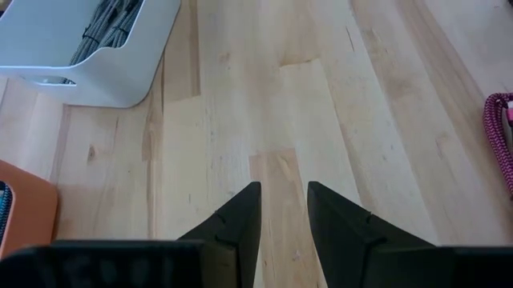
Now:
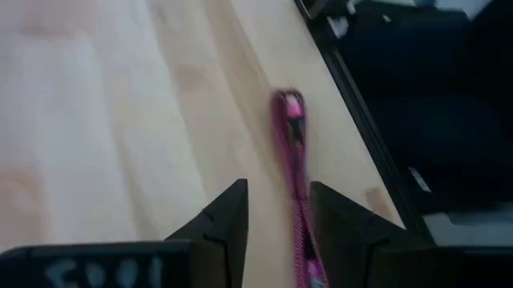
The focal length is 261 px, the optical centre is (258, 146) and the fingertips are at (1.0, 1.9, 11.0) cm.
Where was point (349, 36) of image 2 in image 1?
out of view
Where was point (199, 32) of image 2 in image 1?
[404, 46]
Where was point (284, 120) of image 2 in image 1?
[502, 124]
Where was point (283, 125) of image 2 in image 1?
[501, 128]
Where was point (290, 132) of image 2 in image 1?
[509, 135]
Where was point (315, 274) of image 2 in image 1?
out of view
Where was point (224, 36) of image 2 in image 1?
[428, 48]
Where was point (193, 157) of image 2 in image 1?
[405, 153]
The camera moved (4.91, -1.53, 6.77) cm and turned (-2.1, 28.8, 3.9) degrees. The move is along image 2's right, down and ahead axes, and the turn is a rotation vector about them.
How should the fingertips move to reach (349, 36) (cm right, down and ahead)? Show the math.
Same point in image 1: out of view, so can't triangulate
Depth ≈ 25.2 cm
Right of the camera ≈ 8.8 cm
Down from the camera ≈ -10.8 cm
Offset = (right, down, depth) − fingertips = (8.8, -10.8, 25.2) − (1.0, 1.9, 11.0) = (7.8, -12.7, 14.2) cm
Between the fingers? no
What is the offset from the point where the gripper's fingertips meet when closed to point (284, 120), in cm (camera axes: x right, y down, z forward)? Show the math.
Same point in image 1: (502, 124)
Lens distortion: small, but the parallax is too slight for a reliable depth
Depth ≈ 19.8 cm
Right of the camera = (x − centre x) × depth ÷ focal length = (284 − 258) × 19.8 ÷ 261 = 2.0 cm
Down from the camera = (y − centre y) × depth ÷ focal length = (120 − 146) × 19.8 ÷ 261 = -2.0 cm
Offset = (right, down, depth) − fingertips = (2.0, -2.0, 19.8) − (1.0, 1.9, 11.0) = (1.0, -3.9, 8.8) cm
Between the fingers? no
